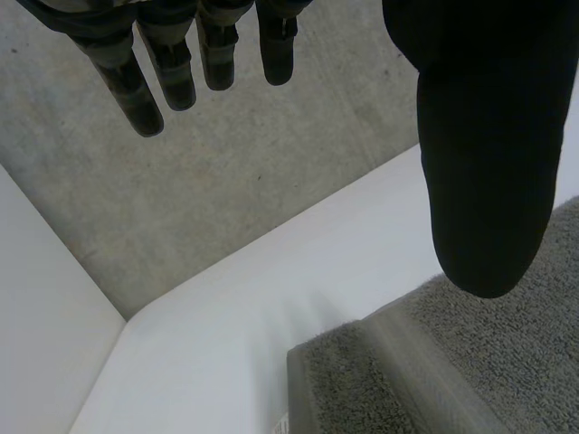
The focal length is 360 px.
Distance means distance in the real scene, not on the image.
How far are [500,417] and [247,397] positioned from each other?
191mm

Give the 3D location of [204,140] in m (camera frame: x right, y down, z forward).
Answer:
(-0.153, -0.143, 0.636)

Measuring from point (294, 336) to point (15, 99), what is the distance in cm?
59.4

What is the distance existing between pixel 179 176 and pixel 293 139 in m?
0.220

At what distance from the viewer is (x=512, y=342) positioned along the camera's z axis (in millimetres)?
211

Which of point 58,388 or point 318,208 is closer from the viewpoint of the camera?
point 58,388

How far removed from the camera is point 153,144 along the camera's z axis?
2.043 ft

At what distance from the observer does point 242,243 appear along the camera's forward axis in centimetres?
68.7

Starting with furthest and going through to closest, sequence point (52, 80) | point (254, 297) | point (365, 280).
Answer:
point (52, 80)
point (254, 297)
point (365, 280)

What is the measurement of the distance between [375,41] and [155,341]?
63.2 cm

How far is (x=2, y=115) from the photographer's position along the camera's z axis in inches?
22.60

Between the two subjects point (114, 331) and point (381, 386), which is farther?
point (114, 331)

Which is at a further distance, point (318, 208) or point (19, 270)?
point (318, 208)

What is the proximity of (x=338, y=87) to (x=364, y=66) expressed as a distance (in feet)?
0.202

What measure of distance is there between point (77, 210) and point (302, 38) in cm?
50.3

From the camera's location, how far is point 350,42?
64.4 centimetres

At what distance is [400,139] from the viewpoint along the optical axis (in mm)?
701

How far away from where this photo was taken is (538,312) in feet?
0.722

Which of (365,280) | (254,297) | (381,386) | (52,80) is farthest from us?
(52,80)

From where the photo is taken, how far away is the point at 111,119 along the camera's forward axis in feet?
1.976

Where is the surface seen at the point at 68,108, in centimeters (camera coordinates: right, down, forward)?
(-37.1, -18.6, 58.7)

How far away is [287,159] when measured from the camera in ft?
2.198

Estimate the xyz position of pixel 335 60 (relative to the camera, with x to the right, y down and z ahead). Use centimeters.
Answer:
(8.2, -29.3, 64.6)
